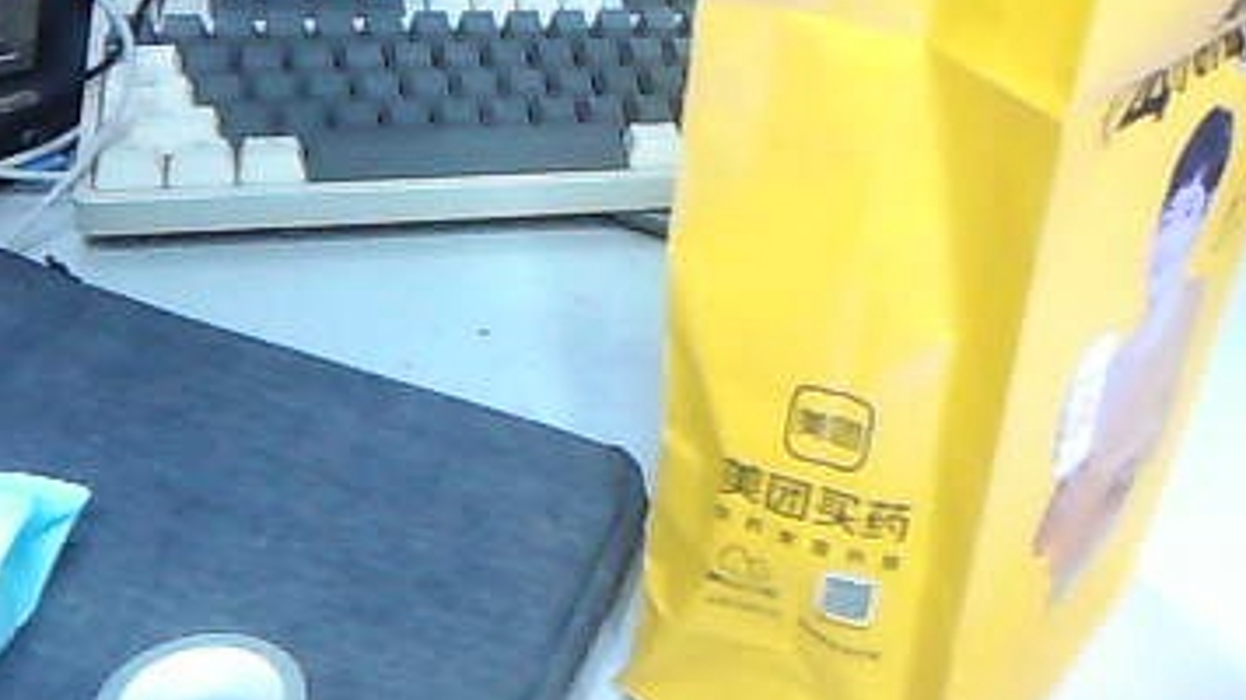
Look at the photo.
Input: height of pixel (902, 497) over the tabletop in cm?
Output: Its height is 11.3 centimetres.
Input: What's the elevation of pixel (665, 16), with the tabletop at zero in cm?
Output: It's 4.9 centimetres up.
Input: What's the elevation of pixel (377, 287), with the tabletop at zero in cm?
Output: It's 0.0 centimetres up.
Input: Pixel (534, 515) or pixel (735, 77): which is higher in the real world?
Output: Pixel (735, 77) is higher.
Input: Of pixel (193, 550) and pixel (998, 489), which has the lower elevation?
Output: It's pixel (193, 550).
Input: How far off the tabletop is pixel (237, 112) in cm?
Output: It's 3.6 centimetres up.
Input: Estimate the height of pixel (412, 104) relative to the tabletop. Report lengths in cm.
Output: Its height is 3.9 centimetres.
